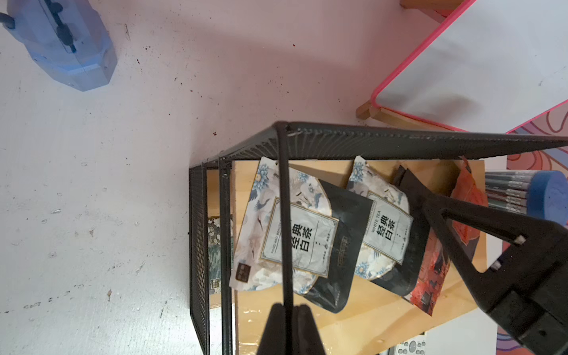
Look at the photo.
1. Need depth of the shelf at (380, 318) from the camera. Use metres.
Somewhere near 0.223 metres.
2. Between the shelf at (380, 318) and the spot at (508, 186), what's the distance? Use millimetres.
I'd say 244 millimetres.
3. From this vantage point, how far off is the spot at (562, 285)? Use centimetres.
About 15.4 centimetres from the camera.
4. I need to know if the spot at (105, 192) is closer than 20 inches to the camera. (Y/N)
Y
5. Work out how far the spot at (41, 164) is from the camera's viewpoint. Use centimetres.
I'd say 25.2 centimetres.
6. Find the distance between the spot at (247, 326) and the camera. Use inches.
Its depth is about 6.8 inches.
